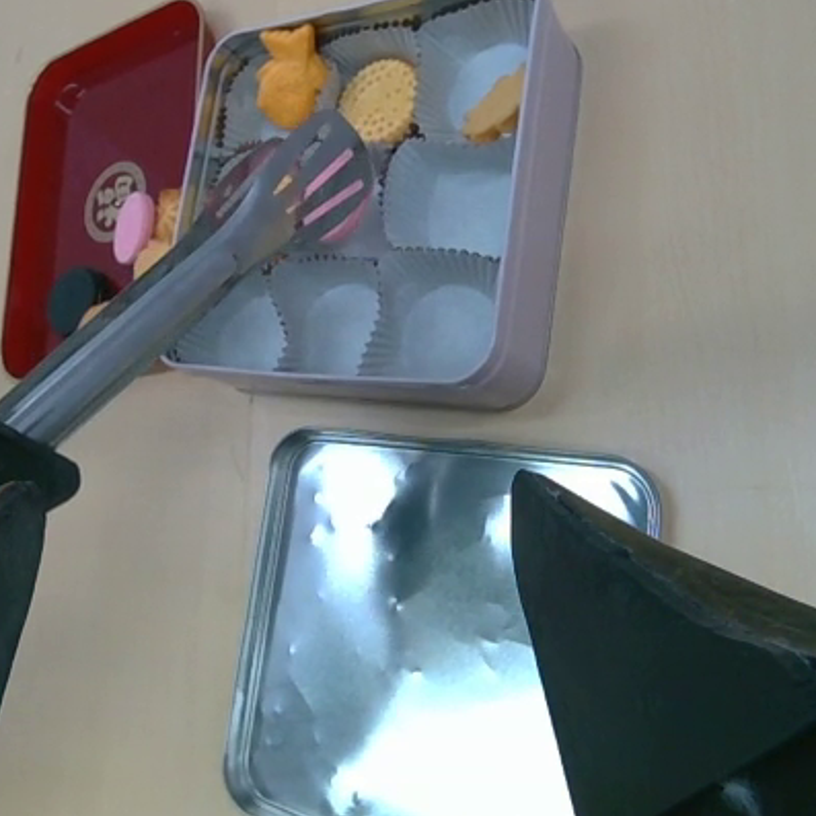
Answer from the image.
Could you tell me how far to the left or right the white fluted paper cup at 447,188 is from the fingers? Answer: 3.0 inches right
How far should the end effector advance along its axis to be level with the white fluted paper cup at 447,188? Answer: 9.5 inches
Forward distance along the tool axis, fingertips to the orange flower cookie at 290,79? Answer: 12.4 inches
